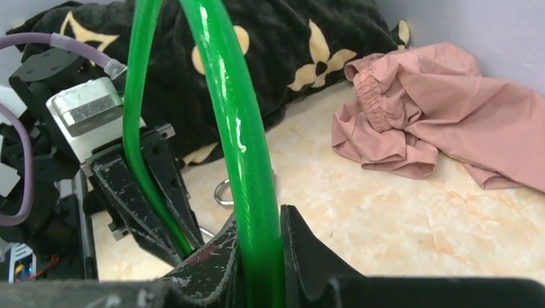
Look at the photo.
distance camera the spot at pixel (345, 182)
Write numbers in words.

twenty-three inches

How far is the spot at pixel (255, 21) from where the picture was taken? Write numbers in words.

twenty-four inches

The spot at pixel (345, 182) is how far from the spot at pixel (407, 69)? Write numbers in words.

eight inches

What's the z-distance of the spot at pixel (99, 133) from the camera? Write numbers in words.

eleven inches

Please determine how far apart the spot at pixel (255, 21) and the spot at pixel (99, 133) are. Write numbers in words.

sixteen inches

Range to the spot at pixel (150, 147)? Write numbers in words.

twelve inches

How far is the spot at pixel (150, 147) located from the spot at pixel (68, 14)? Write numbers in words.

eighteen inches

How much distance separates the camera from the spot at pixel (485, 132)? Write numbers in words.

twenty-two inches

